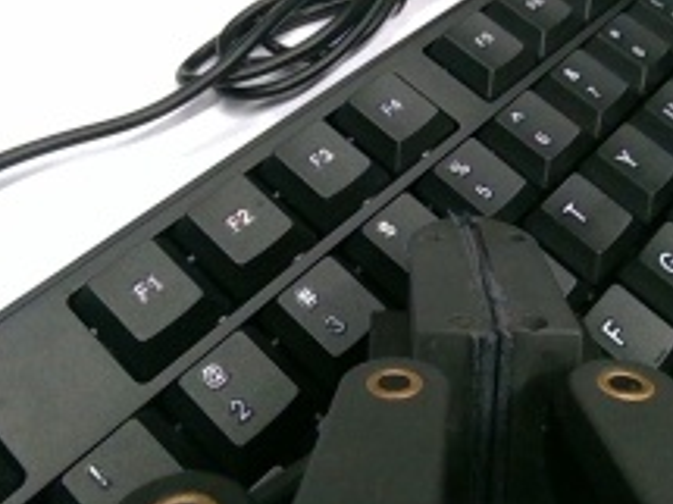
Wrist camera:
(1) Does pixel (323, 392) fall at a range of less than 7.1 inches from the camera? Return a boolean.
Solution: true
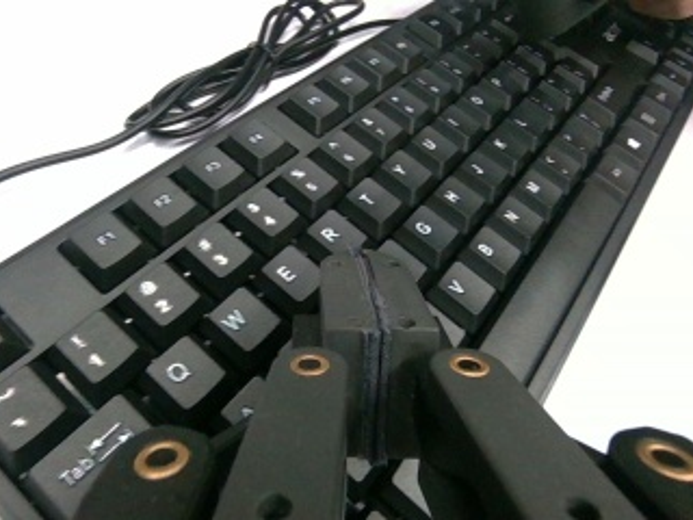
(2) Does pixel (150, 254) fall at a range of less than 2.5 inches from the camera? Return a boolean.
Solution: false
